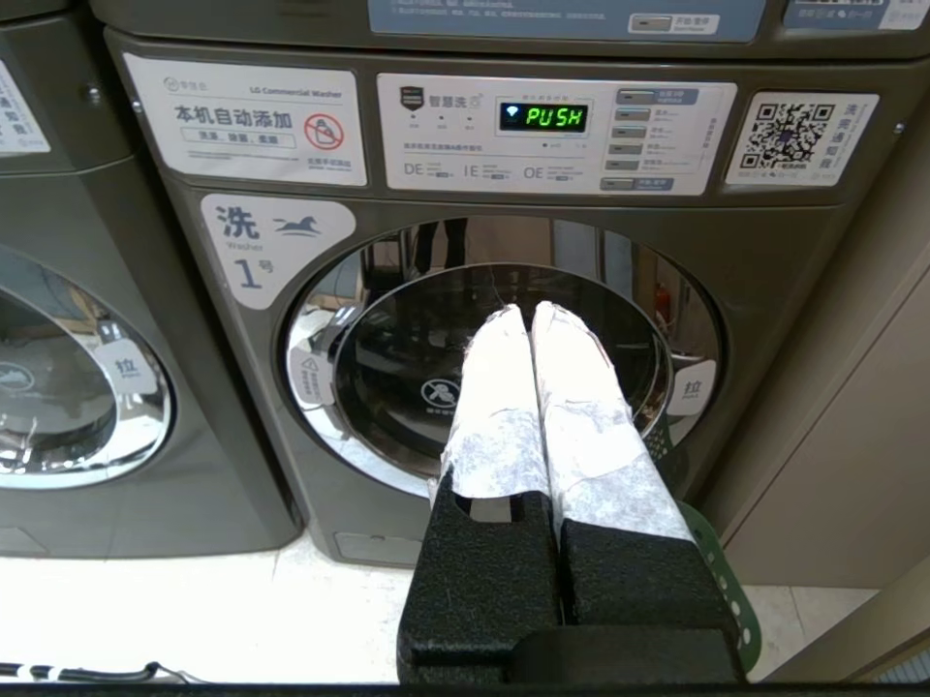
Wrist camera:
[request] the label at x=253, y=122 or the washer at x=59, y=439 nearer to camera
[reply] label
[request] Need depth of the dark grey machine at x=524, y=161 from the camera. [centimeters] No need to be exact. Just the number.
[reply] 54
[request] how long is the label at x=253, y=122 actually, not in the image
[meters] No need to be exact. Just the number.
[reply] 0.19
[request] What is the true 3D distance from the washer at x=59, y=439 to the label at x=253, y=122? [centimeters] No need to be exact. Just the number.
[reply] 66
